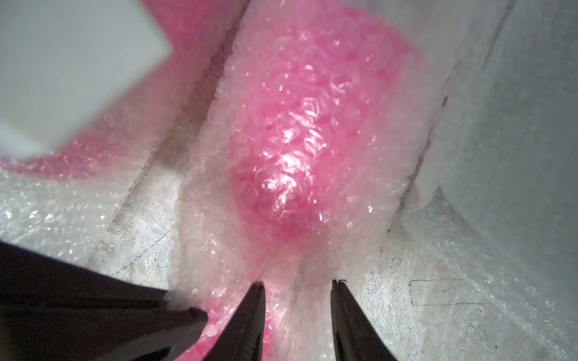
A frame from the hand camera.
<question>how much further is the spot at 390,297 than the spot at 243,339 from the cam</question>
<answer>Roughly 88 millimeters.</answer>
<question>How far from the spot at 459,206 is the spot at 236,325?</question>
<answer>approx 156 millimeters</answer>
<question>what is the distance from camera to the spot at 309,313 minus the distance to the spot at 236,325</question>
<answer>Approximately 69 millimeters.</answer>
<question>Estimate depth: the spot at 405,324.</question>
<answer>Looks like 152 millimeters.</answer>
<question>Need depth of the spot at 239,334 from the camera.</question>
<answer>It's roughly 64 millimeters from the lens.</answer>
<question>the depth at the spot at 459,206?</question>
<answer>About 140 millimeters.</answer>
